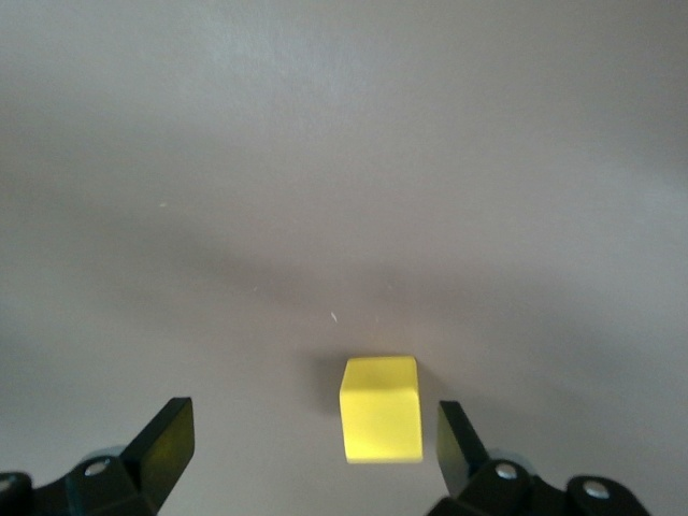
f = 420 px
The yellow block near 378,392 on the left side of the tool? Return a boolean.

False

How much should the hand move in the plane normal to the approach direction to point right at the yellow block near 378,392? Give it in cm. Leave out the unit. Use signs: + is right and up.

3.1, -3.3

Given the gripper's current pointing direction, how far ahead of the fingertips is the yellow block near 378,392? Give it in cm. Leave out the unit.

8.8

